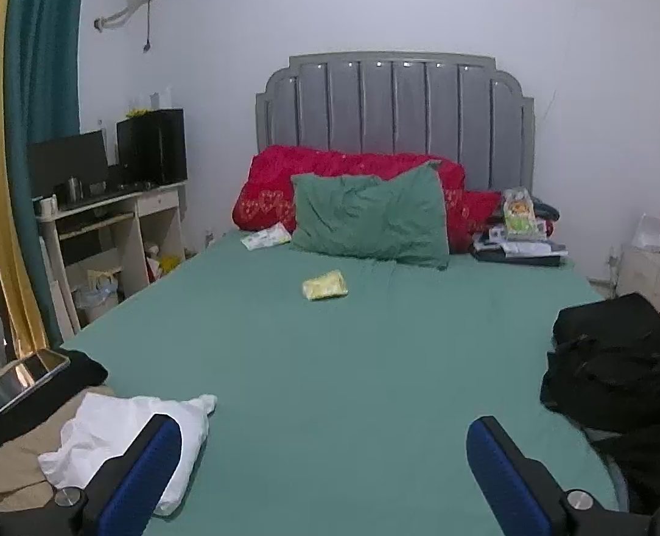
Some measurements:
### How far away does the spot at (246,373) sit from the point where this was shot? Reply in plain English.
The estimated depth of the spot at (246,373) from the camera is 67.3 centimetres.

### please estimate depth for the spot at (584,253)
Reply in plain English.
The image puts the spot at (584,253) at a depth of 180.0 centimetres.

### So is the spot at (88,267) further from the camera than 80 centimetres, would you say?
Yes

